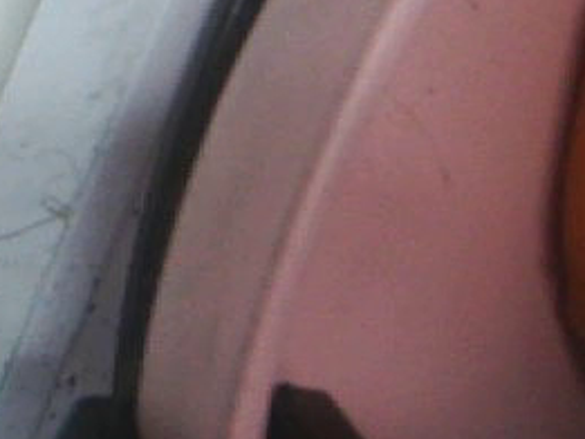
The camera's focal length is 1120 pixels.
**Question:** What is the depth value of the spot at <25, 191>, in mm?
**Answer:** The camera is 145 millimetres from the spot at <25, 191>.

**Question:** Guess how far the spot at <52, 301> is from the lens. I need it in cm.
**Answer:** Maybe 14 centimetres.

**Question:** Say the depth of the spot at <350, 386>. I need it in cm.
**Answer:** Roughly 14 centimetres from the viewpoint.

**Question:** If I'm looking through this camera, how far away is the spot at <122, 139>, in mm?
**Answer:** About 138 millimetres from the camera.

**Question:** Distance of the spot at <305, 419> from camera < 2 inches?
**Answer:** nope

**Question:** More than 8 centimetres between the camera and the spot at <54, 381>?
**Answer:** yep

